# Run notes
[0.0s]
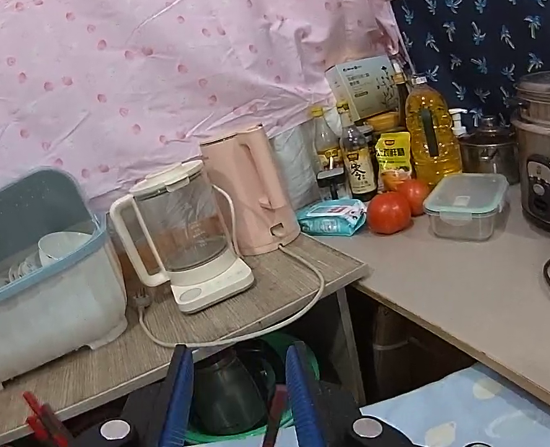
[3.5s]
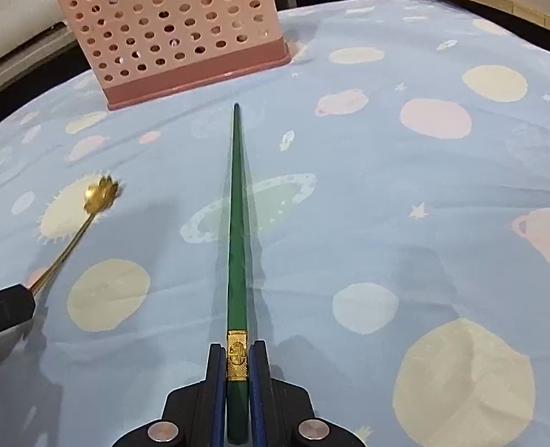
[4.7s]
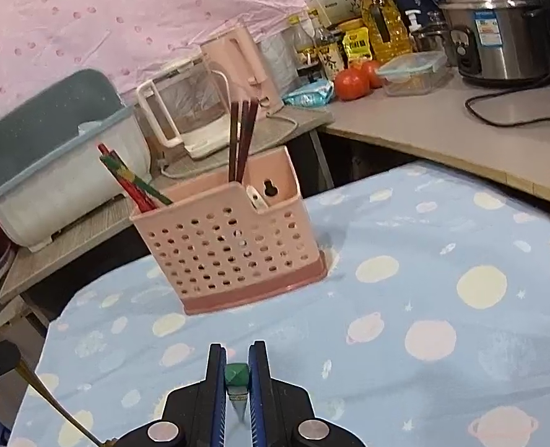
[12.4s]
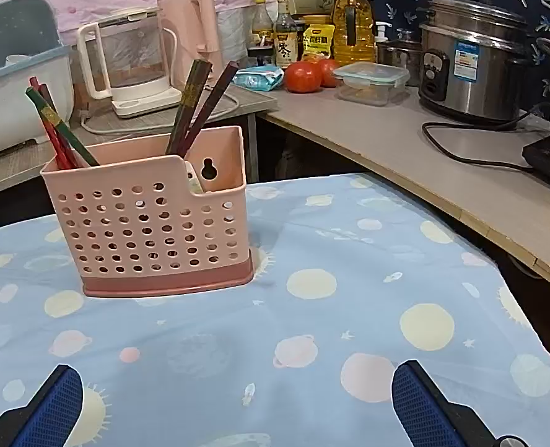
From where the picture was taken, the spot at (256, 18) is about 1.071 meters away.
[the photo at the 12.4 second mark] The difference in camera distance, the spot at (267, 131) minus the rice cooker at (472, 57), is 0.236 meters.
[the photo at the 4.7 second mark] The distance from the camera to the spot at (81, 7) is 0.827 meters.
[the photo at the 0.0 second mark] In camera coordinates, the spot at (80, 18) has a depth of 0.670 meters.
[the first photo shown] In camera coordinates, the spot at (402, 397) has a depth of 0.420 meters.
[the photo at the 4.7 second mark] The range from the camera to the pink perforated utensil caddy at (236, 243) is 0.416 meters.
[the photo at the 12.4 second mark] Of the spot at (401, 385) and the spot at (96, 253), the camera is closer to the spot at (401, 385).
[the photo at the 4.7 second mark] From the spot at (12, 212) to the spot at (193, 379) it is 0.613 meters.
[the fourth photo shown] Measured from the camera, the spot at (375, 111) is 0.770 meters away.
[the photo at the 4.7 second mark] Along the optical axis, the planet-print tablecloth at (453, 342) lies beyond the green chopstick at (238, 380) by 0.183 meters.
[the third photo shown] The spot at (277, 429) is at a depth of 0.078 meters.
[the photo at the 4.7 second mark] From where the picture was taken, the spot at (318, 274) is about 0.444 meters away.
